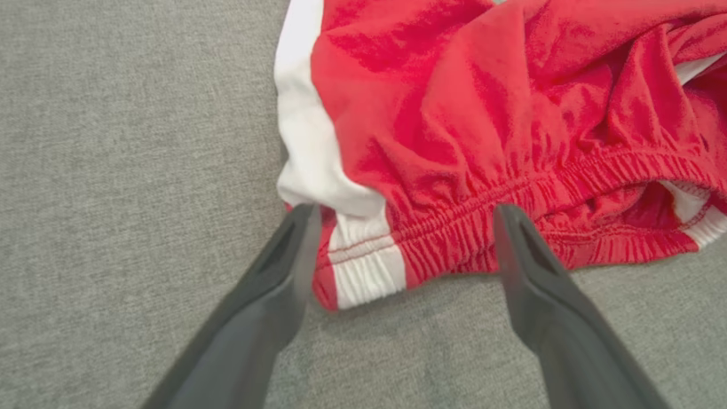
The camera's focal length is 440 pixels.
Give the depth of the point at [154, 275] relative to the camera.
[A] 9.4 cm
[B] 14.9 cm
B
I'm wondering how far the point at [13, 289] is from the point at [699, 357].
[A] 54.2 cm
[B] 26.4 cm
B
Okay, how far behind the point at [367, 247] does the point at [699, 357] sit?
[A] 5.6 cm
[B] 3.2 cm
A
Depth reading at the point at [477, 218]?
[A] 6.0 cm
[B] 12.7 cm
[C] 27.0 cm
B
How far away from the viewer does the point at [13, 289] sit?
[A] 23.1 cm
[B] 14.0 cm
B
